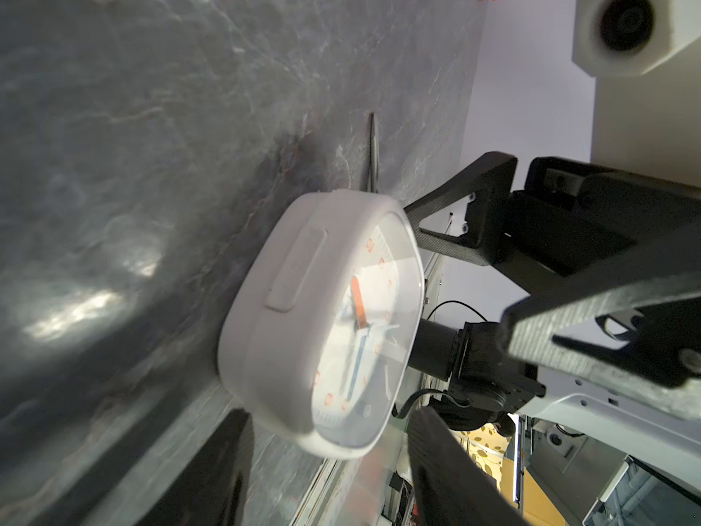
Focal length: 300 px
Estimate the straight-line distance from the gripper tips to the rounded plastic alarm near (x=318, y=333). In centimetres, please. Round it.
The gap is 3 cm.
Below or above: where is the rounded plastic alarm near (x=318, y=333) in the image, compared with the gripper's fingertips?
The rounded plastic alarm near (x=318, y=333) appears above the gripper's fingertips in the image.
